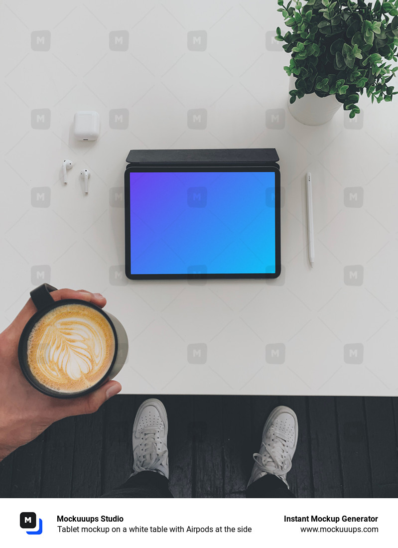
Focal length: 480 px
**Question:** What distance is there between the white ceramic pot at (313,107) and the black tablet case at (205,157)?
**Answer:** 20.3 centimetres

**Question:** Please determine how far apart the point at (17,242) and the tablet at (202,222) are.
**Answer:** 32.9 centimetres

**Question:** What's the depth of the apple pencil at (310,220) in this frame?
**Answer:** 84.5 centimetres

